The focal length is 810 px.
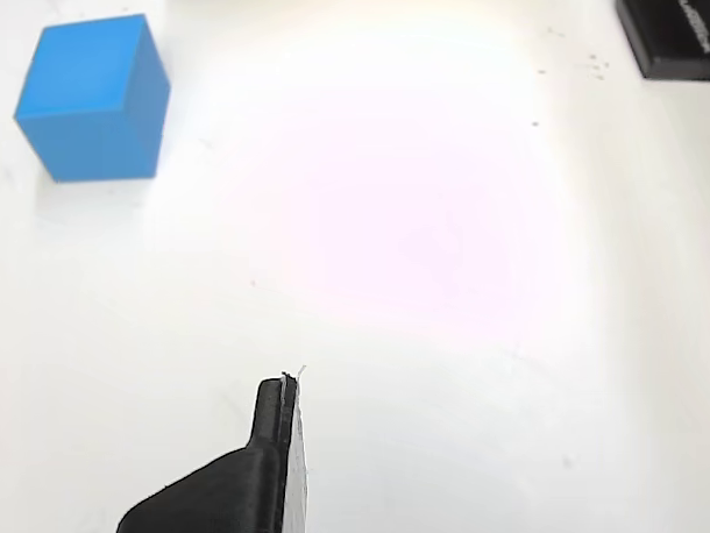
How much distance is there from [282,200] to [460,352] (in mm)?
93

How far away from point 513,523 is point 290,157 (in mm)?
170

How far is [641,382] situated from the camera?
0.280 metres

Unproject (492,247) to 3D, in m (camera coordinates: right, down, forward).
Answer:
(0.053, -0.007, 0.307)

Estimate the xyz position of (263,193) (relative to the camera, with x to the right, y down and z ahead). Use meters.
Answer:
(-0.037, -0.029, 0.321)

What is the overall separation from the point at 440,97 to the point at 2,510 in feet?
0.826

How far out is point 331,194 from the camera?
319mm

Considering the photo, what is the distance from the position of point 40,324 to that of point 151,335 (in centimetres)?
5.0

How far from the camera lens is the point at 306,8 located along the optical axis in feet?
1.197

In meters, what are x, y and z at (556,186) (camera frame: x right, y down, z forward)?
(0.082, -0.032, 0.317)

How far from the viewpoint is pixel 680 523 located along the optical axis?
0.841 ft

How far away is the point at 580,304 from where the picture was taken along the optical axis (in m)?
0.295

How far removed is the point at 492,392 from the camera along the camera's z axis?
28.2 centimetres

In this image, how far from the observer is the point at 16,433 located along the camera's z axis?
281 millimetres

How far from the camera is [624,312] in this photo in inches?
11.53

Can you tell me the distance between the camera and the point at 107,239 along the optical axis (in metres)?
0.315

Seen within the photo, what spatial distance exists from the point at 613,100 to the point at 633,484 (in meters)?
0.170

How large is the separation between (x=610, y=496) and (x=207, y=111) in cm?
22.9
